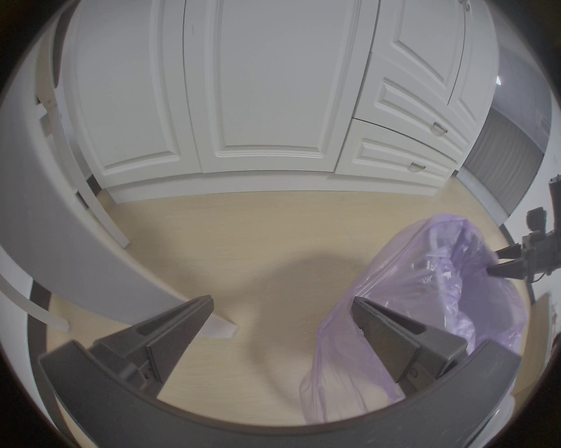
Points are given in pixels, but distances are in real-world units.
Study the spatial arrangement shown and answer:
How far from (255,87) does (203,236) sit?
0.37 meters

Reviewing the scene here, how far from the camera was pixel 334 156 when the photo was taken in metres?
0.42

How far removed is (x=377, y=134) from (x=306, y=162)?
24.1 cm

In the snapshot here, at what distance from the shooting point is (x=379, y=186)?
55.5 centimetres

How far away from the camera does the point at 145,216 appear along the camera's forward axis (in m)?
0.37

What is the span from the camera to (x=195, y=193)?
44.3 centimetres

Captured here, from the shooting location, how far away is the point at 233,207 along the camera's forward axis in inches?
17.13

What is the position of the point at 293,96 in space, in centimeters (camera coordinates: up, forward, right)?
(29.0, 27.9, 3.0)

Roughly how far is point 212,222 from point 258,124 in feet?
0.91

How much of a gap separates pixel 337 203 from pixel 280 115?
12.90 inches

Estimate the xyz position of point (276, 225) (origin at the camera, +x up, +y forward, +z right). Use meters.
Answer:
(-0.002, 0.407, -0.009)

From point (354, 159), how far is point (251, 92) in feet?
1.16

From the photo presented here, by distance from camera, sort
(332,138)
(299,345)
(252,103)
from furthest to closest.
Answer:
(332,138) > (252,103) > (299,345)

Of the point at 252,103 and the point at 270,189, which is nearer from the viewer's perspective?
the point at 252,103

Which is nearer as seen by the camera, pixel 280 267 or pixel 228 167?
pixel 280 267

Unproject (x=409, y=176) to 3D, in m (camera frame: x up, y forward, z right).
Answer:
(0.210, 0.515, 0.564)

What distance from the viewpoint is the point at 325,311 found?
0.891ft

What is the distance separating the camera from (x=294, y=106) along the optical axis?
0.971ft

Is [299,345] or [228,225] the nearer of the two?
[299,345]

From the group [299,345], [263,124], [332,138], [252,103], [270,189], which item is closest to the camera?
[299,345]

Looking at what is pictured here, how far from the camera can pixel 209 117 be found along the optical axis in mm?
281

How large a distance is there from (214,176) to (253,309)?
1.205ft

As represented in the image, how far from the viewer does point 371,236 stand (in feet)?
1.36
